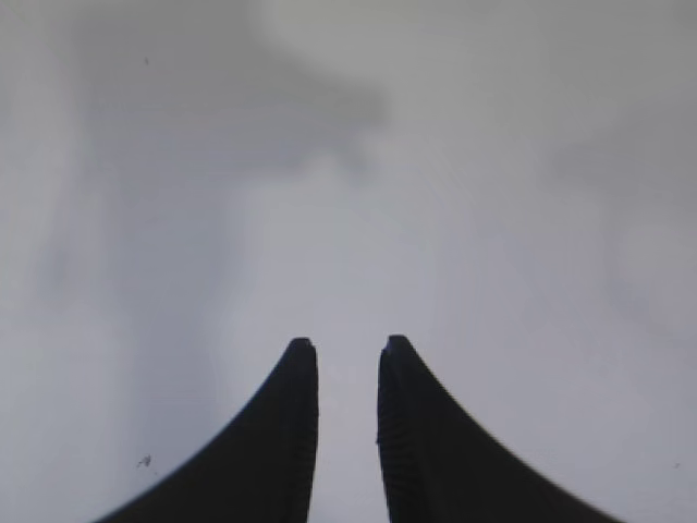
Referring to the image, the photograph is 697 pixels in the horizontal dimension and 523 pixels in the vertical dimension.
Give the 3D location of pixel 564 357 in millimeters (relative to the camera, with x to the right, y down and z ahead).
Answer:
(130, 71, 328)

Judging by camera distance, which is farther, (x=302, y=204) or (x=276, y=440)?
(x=302, y=204)

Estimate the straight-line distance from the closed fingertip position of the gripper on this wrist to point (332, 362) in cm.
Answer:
19.7

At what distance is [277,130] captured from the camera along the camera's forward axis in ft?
1.005

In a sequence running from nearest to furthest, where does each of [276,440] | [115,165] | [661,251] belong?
[276,440], [115,165], [661,251]

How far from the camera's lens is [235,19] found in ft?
0.993

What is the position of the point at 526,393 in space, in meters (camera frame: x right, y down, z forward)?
(0.107, 0.093, 0.326)

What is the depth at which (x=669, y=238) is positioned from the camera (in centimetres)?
33.4

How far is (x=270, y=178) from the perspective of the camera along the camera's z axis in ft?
1.006

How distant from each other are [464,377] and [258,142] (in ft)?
0.605

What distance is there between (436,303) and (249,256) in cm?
11.3

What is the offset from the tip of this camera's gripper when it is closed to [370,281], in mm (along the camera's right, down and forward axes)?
(13, -1, 193)

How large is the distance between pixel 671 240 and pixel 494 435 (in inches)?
6.39

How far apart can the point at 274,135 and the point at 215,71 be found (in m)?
0.048

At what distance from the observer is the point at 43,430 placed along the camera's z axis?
297 millimetres

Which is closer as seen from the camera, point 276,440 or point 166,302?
point 276,440

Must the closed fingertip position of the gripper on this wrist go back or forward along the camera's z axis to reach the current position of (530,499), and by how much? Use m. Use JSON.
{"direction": "back", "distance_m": 0.058}

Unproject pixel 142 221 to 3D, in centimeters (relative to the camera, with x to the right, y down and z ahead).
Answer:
(-11.6, -1.1, 30.0)

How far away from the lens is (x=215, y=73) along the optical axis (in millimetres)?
302

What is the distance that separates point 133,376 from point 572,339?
25.9 centimetres

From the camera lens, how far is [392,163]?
31.4cm

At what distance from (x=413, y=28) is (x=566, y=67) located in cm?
9.6

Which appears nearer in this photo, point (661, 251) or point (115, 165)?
point (115, 165)

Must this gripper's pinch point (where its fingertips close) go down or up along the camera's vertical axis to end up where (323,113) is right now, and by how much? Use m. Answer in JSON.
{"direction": "up", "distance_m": 0.099}

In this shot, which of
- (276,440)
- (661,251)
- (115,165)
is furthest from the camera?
(661,251)

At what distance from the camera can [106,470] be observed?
302mm

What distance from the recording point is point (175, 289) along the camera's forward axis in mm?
302
